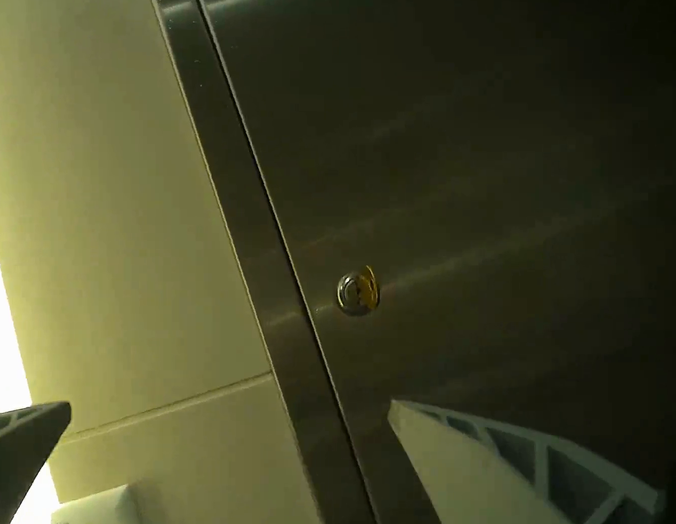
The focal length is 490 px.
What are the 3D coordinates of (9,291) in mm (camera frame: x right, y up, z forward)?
(-163, -15, 217)

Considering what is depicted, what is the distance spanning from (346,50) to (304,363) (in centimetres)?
17.9

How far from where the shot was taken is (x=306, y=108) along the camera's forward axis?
273 millimetres

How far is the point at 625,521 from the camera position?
0.071 m

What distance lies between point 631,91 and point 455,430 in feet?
1.085

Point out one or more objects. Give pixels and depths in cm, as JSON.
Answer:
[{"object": "small brass-yellow key", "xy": [370, 282], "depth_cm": 26.4}]

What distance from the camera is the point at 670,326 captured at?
31.3 centimetres

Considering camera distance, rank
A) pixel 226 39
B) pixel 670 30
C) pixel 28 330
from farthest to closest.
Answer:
pixel 670 30 → pixel 226 39 → pixel 28 330

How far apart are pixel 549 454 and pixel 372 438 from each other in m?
0.174

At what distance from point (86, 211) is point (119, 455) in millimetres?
125

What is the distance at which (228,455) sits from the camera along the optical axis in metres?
0.231

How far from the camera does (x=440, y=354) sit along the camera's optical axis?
0.267 m

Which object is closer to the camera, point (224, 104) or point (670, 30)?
point (224, 104)

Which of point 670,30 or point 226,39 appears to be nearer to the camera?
point 226,39

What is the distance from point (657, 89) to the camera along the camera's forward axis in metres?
0.345

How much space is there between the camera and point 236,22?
0.895 ft

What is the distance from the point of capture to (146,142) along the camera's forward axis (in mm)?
249

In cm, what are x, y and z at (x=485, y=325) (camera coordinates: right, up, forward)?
(8.0, -3.4, 27.7)
